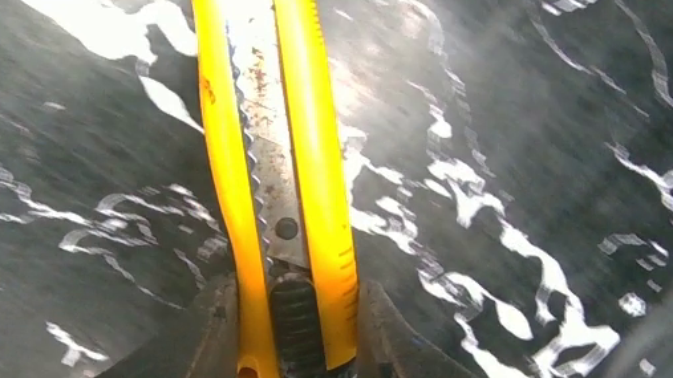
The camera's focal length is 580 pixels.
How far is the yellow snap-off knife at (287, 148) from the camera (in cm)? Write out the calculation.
True span ≈ 2.9 cm
Edges: (210, 161), (339, 141)
Span in the image = √((339 - 210)² + (161 - 141)²) = 131 px
Distance = focal length × true span / span in the image = 580 × 2.9 / 131 = 12.8 cm
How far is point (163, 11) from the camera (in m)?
0.13
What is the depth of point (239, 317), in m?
0.13
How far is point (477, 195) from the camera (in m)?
0.16
